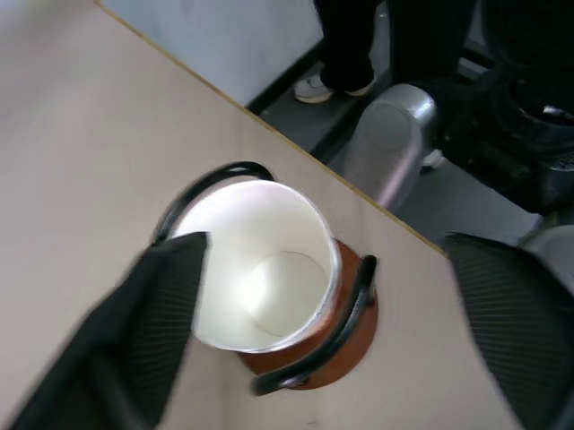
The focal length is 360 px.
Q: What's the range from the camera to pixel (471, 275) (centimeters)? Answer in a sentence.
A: The range from the camera to pixel (471, 275) is 9.0 centimeters.
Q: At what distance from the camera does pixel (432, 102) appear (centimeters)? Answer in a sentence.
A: Pixel (432, 102) has a depth from the camera of 40.9 centimeters.
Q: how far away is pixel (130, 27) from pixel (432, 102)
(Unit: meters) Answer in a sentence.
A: The segment joining pixel (432, 102) and pixel (130, 27) has a length of 0.339 meters.
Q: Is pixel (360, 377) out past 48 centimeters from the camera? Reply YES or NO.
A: NO
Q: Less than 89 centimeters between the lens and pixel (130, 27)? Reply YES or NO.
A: YES
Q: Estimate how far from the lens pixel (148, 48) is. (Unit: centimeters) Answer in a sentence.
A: In this image, the depth of pixel (148, 48) is roughly 35.6 centimeters.
